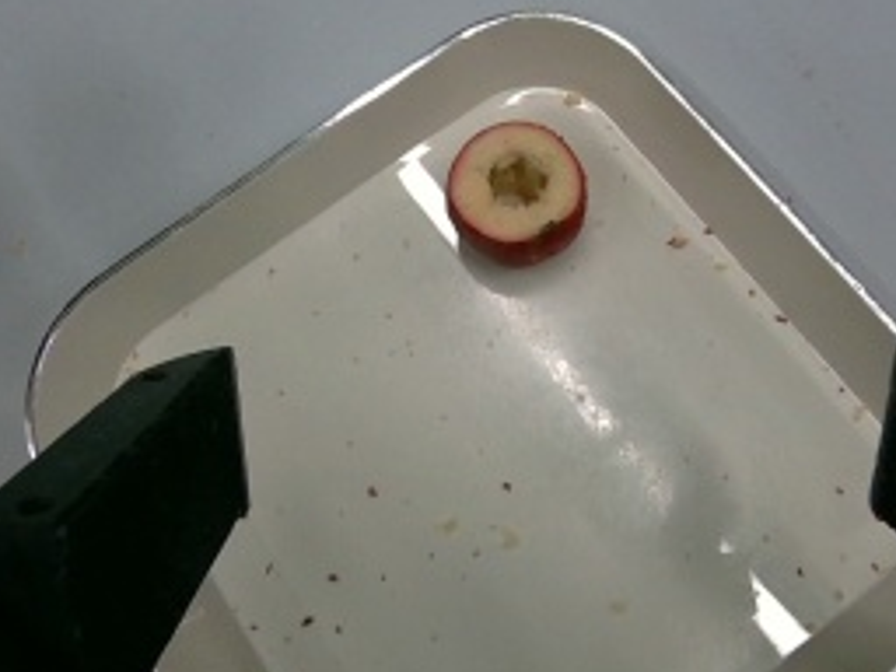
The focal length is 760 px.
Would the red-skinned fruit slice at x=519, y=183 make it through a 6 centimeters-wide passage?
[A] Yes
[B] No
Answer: A
